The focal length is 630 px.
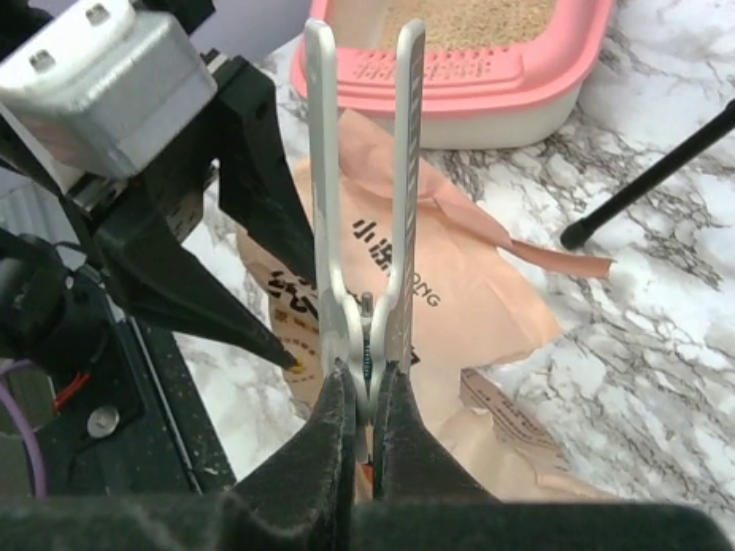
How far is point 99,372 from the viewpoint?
568 mm

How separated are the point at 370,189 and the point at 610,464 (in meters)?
0.240

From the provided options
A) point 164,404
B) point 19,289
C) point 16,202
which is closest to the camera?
point 19,289

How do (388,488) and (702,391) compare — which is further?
(702,391)

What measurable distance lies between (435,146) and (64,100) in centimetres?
45.4

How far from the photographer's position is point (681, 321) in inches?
17.16

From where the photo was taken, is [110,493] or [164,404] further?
[164,404]

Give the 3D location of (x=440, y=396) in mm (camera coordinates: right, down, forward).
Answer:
(33, 54, 275)

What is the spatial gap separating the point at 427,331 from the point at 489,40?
1.381 ft

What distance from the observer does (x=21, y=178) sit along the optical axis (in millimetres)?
770

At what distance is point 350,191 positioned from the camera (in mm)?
357

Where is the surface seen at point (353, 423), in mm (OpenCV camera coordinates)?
(-2, 27, 111)

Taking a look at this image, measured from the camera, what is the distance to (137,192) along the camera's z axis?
0.220 metres

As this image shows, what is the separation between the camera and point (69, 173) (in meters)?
0.211

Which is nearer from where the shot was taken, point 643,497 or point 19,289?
point 643,497

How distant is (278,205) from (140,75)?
0.115 m

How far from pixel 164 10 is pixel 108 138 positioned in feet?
0.126

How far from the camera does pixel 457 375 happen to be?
0.288 meters

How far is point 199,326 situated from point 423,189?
13.9 cm

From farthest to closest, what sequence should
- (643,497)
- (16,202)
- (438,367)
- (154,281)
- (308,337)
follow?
(16,202) > (643,497) > (308,337) > (438,367) > (154,281)

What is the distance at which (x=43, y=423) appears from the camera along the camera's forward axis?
0.562 meters

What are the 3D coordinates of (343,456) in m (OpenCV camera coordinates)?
(-0.004, 0.027, 0.094)

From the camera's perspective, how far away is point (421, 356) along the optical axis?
296 millimetres
